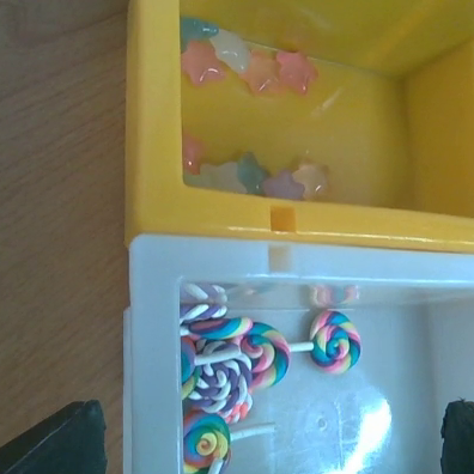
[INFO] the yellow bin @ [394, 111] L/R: right
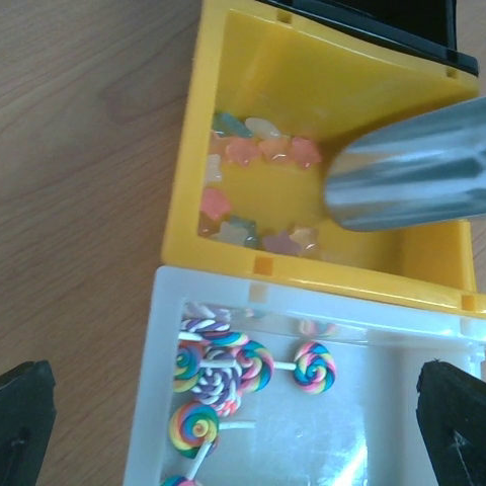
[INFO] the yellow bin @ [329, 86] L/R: right
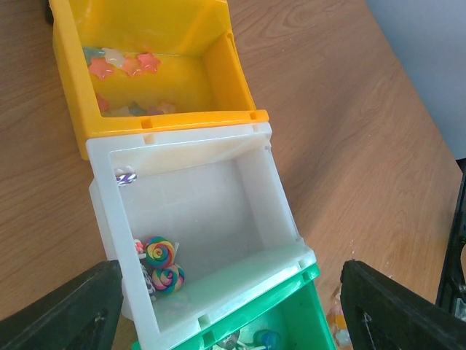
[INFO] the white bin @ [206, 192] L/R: left
